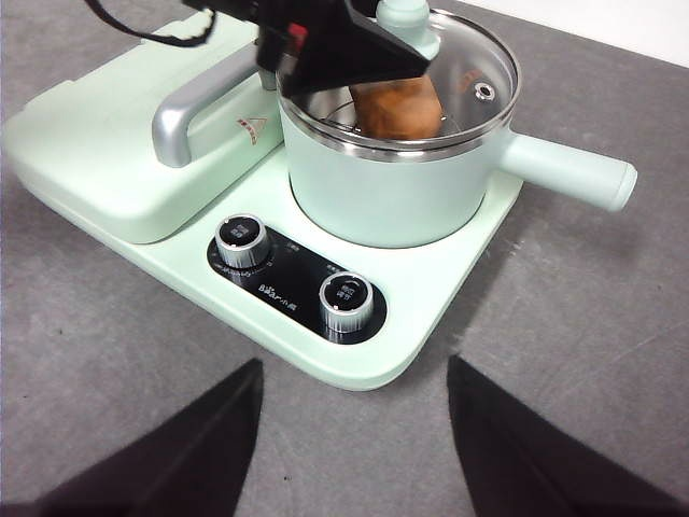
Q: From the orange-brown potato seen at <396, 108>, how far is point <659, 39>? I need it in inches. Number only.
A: 18.8
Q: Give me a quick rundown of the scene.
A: A pale mint-green two-part cooking appliance sits on a dark grey surface, with a lidded section with a silver handle on the left and a long-handled pot on the right. An orange-brown item is visible at the pot, and a black gripper-like tool reaches in from the top. Two silver-rimmed knobs sit on a black panel at the front, and two blurry dark fingers show at the bottom edge.
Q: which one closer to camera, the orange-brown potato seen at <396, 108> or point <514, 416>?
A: point <514, 416>
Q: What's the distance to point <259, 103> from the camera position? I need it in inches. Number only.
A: 15.0
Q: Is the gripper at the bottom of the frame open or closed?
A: It's open, with a clear gap between the two dark fingers.
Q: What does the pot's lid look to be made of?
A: It looks like clear glass with a metal rim.
